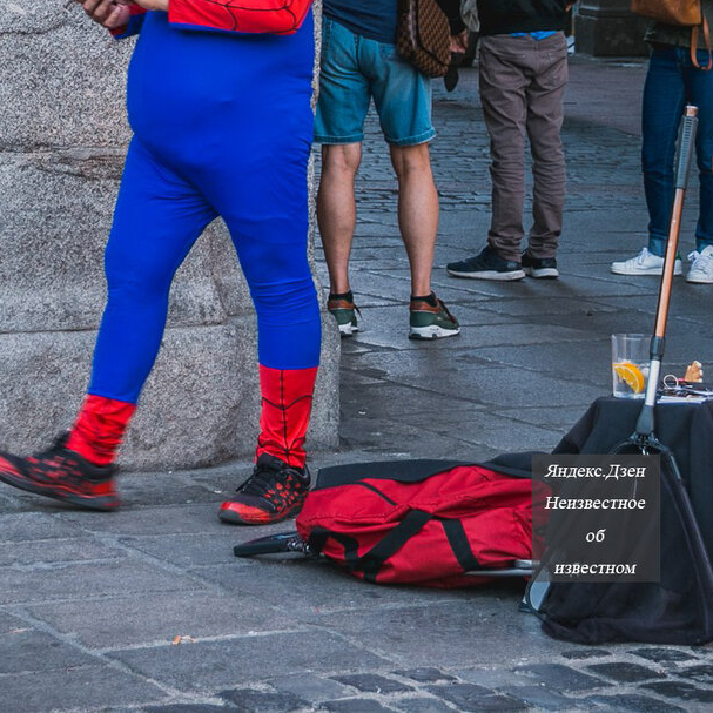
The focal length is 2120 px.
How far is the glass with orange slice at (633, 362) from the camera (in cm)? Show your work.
Opposite edges: (631, 333), (629, 398)
Real span: about 14.0 cm
Apparent span = sqrt((631 - 629)^2 + (398 - 333)^2) = 65 px
Depth = focal length * real span / apparent span = 2120 * 14.0 / 65 = 456.6 cm
